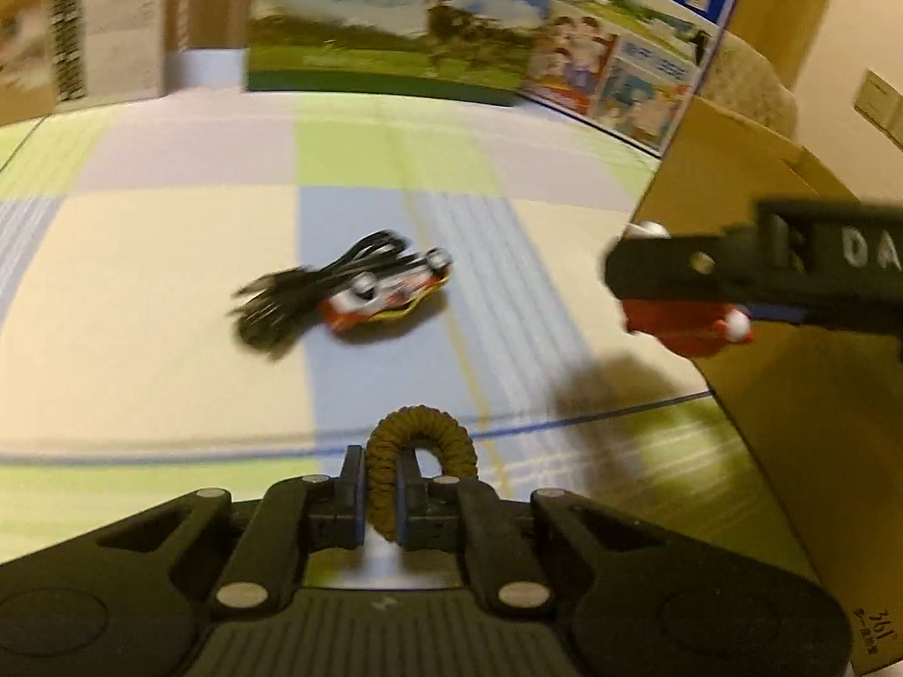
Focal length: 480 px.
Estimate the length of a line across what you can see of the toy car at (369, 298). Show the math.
True size ≈ 5.9 cm
Edges: (323, 315), (450, 271)
Apparent size = √((450 - 323)² + (315 - 271)²) = 134 px
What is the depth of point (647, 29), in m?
0.369
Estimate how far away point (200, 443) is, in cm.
16.2
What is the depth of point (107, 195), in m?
0.238
